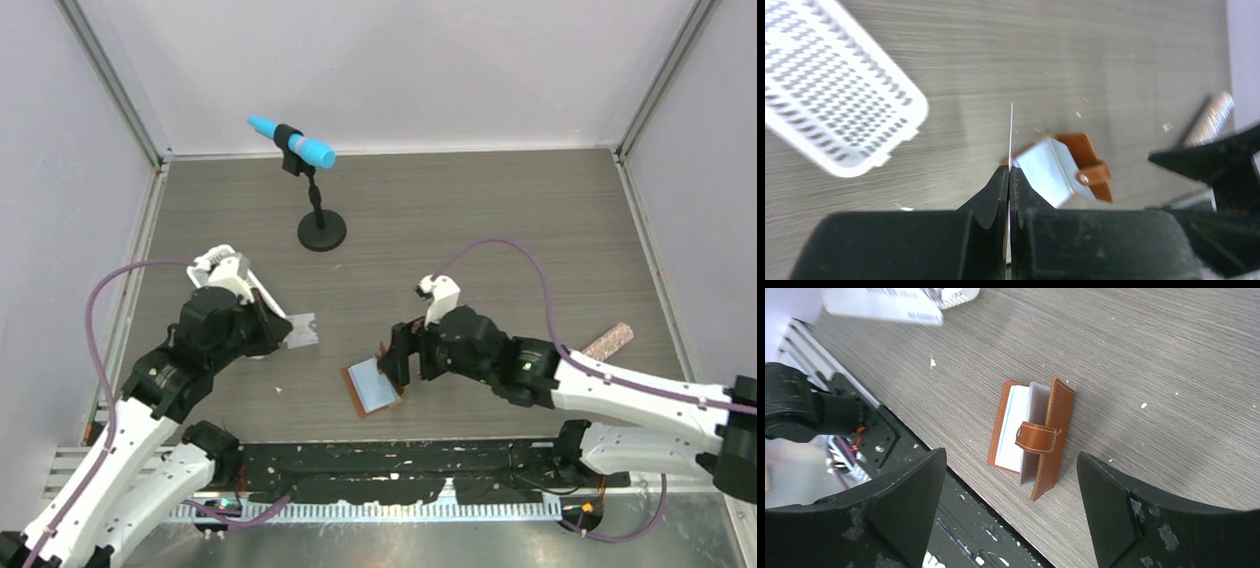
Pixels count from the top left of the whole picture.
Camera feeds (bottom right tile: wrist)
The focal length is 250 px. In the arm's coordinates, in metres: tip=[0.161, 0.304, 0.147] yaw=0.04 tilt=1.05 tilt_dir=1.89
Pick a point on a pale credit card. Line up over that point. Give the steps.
Pale credit card: pixel (881, 308)
Going straight down, the gripper lands at: (1049, 457)
Error right in the image ≈ -0.122 m
Error up in the image ≈ 0.126 m
Image right, in the arm's axes = (cos(yaw), sin(yaw)) = (cos(0.04), sin(0.04)) = (0.999, 0.040)
Image up, in the arm's axes = (-sin(yaw), cos(yaw)) = (-0.040, 0.999)
Move = error right × image right + error up × image up = -0.122 × (0.999, 0.040) + 0.126 × (-0.040, 0.999) = (-0.127, 0.121) m
Target = tip + move = (0.161, 0.304) + (-0.127, 0.121) = (0.034, 0.425) m
Distance to move = √((-0.127)² + 0.121²) = 0.175 m
Lined up before moving (within 0.02 m)? 0.175 ≥ 0.02, so no
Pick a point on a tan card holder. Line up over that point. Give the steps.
Tan card holder: pixel (1030, 437)
Going straight down, the gripper lands at: (1049, 457)
Error right in the image ≈ -0.007 m
Error up in the image ≈ 0.015 m
Image right, in the arm's axes = (cos(yaw), sin(yaw)) = (cos(0.04), sin(0.04)) = (0.999, 0.040)
Image up, in the arm's axes = (-sin(yaw), cos(yaw)) = (-0.040, 0.999)
Move = error right × image right + error up × image up = -0.007 × (0.999, 0.040) + 0.015 × (-0.040, 0.999) = (-0.008, 0.015) m
Target = tip + move = (0.161, 0.304) + (-0.008, 0.015) = (0.153, 0.319) m
Distance to move = √((-0.008)² + 0.015²) = 0.017 m
Lined up before moving (within 0.02 m)? 0.017 < 0.02, so yes
